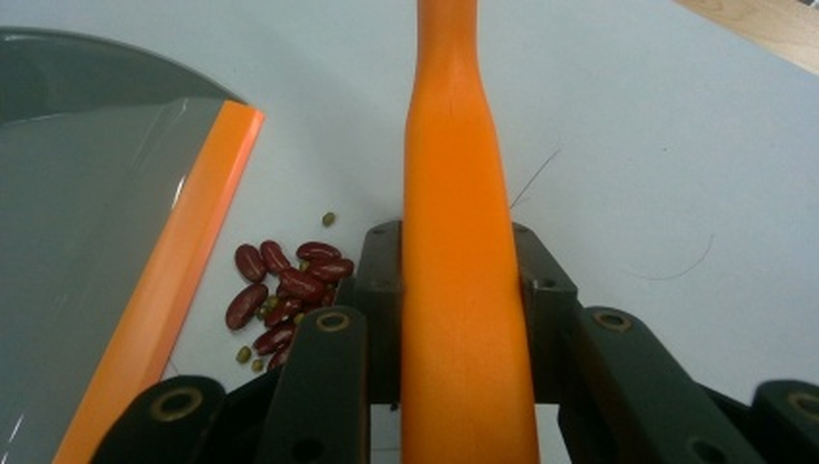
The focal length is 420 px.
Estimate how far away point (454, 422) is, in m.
0.067
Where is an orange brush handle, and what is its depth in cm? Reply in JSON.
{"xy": [468, 399], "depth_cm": 6.9}
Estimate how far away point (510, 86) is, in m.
0.201
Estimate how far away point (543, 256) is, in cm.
8.9
